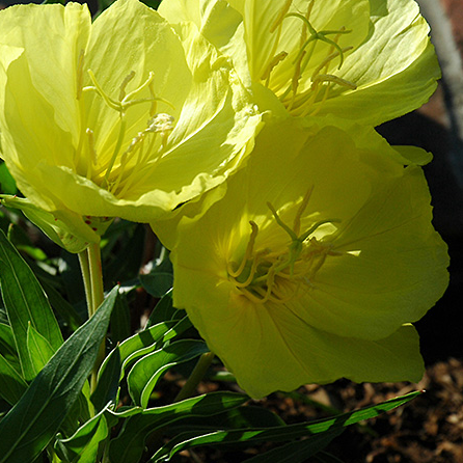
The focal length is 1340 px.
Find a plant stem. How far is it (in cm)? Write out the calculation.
Location: (93, 292)
Edges: (91, 243), (92, 391)
Apparent size = √((92 − 91)² + (391 − 243)²) = 148 px
True size ≈ 4.2 cm
Depth = focal length × true size / apparent size = 1340 × 4.2 / 148 = 38.0 cm
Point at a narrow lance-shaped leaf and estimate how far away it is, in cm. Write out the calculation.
Location: (272, 432)
Edges: (150, 459), (419, 392)
Apparent size = √((419 − 150)² + (459 − 392)²) = 277 px
True size ≈ 8.4 cm
Depth = focal length × true size / apparent size = 1340 × 8.4 / 277 = 40.6 cm
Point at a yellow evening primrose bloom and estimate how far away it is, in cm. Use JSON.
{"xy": [106, 114], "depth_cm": 37.9}
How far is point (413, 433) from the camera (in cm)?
57.1
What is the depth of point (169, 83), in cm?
37.0
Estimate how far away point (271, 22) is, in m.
0.39
